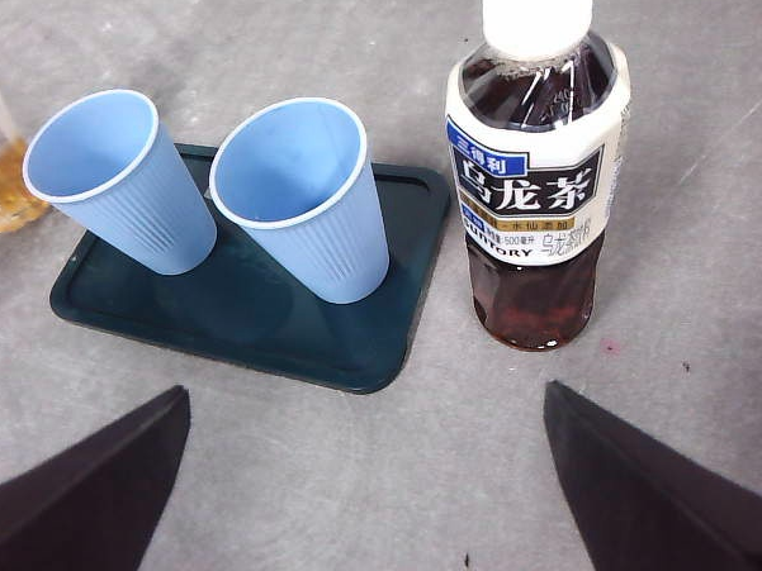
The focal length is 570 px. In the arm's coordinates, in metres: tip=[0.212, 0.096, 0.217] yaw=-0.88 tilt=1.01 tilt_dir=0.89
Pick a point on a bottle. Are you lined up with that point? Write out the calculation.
Bottle: pixel (538, 101)
Going straight down, the gripper lands at: (486, 549)
Error right in the picture ≈ 0.051 m
Error up in the picture ≈ 0.096 m
Picture right, in the arm's axes = (cos(yaw), sin(yaw)) = (cos(-0.88), sin(-0.88)) = (0.637, -0.771)
Picture up, in the arm's axes = (-sin(yaw), cos(yaw)) = (0.771, 0.637)
Move = error right × picture right + error up × picture up = 0.051 × (0.637, -0.771) + 0.096 × (0.771, 0.637) = (0.107, 0.022) m
Target = tip + move = (0.212, 0.096) + (0.107, 0.022) = (0.319, 0.118) m
Distance to move = √(0.107² + 0.022²) = 0.109 m
Lined up (within 0.02 m)? 0.109 ≥ 0.02, so no
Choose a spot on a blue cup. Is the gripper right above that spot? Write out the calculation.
Blue cup: pixel (104, 162)
Going straight down, the gripper lands at: (486, 549)
Error right in the picture ≈ -0.205 m
Error up in the picture ≈ 0.218 m
Picture right, in the arm's axes = (cos(yaw), sin(yaw)) = (cos(-0.88), sin(-0.88)) = (0.637, -0.771)
Picture up, in the arm's axes = (-sin(yaw), cos(yaw)) = (0.771, 0.637)
Move = error right × picture right + error up × picture up = -0.205 × (0.637, -0.771) + 0.218 × (0.771, 0.637) = (0.037, 0.297) m
Target = tip + move = (0.212, 0.096) + (0.037, 0.297) = (0.249, 0.393) m
Distance to move = √(0.037² + 0.297²) = 0.299 m
Lined up (within 0.02 m)? 0.299 ≥ 0.02, so no
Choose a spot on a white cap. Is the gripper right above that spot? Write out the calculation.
White cap: pixel (538, 4)
Going straight down, the gripper lands at: (486, 549)
Error right in the picture ≈ 0.053 m
Error up in the picture ≈ 0.105 m
Picture right, in the arm's axes = (cos(yaw), sin(yaw)) = (cos(-0.88), sin(-0.88)) = (0.637, -0.771)
Picture up, in the arm's axes = (-sin(yaw), cos(yaw)) = (0.771, 0.637)
Move = error right × picture right + error up × picture up = 0.053 × (0.637, -0.771) + 0.105 × (0.771, 0.637) = (0.115, 0.026) m
Target = tip + move = (0.212, 0.096) + (0.115, 0.026) = (0.327, 0.122) m
Distance to move = √(0.115² + 0.026²) = 0.118 m
Lined up (within 0.02 m)? 0.118 ≥ 0.02, so no
